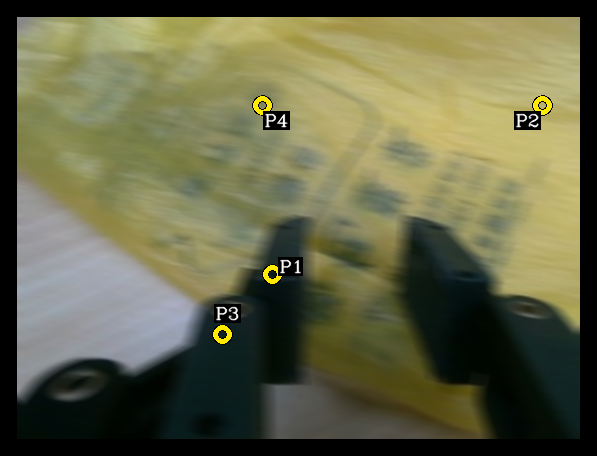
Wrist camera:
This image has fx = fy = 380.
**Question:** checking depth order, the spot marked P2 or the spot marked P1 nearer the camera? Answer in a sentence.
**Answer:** The spot marked P1 is in front.

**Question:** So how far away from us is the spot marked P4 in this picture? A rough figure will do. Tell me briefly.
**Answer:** Somewhere near 6 in.

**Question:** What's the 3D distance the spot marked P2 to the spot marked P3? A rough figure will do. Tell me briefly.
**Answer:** Just about 5 in.

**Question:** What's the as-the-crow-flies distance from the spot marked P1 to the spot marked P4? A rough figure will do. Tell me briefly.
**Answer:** ~3 in

